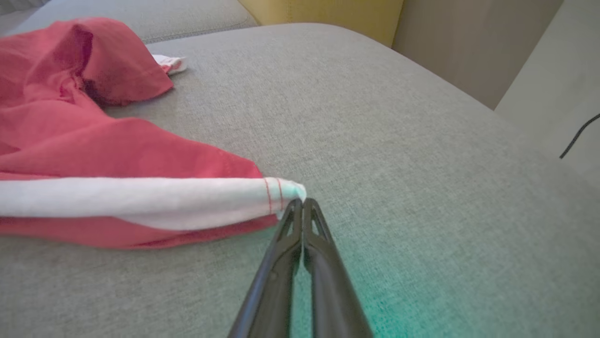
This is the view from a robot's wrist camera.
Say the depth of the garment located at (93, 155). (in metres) 0.104
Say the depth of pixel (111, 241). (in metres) 0.104
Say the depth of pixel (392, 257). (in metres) 0.111
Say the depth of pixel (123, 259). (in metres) 0.105
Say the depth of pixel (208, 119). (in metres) 0.166
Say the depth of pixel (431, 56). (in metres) 0.514
